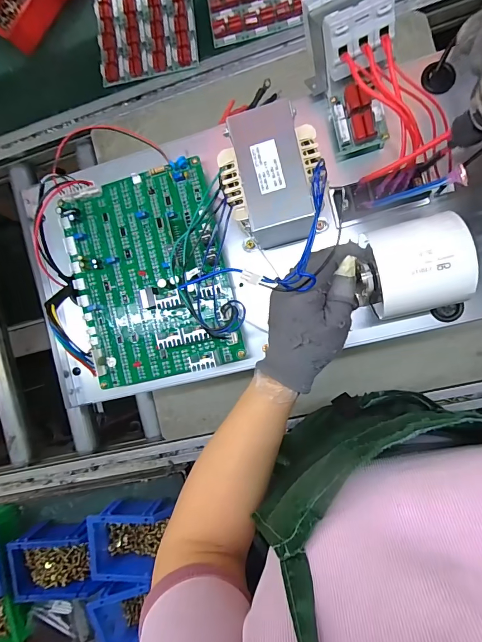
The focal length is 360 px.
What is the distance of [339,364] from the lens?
1.983ft

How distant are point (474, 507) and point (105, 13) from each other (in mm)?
881

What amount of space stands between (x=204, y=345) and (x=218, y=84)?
0.522 meters

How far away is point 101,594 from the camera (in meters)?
0.600

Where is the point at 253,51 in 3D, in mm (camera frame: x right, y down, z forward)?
(22, -467, 622)

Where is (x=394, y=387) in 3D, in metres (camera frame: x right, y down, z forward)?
(0.256, 0.111, 0.597)

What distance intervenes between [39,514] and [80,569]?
0.427 ft

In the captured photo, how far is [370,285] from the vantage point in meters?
0.314

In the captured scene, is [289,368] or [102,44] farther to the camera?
[102,44]

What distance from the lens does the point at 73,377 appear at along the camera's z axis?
0.406 meters

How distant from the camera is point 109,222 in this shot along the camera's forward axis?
37.9cm

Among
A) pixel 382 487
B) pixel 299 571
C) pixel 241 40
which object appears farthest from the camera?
pixel 241 40

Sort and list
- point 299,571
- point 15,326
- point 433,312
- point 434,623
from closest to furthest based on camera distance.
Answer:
1. point 434,623
2. point 299,571
3. point 433,312
4. point 15,326

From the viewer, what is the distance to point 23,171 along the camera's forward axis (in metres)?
0.730

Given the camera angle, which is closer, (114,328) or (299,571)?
(299,571)

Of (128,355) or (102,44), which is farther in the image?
(102,44)

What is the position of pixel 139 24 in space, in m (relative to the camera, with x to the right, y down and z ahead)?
(-0.182, -0.533, 0.645)

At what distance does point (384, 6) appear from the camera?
28.8cm

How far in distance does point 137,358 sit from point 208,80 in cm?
53.5

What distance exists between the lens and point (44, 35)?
0.686 m

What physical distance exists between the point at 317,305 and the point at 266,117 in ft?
0.512

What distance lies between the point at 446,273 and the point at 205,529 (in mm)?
286

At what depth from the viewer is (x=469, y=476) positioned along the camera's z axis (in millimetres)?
217
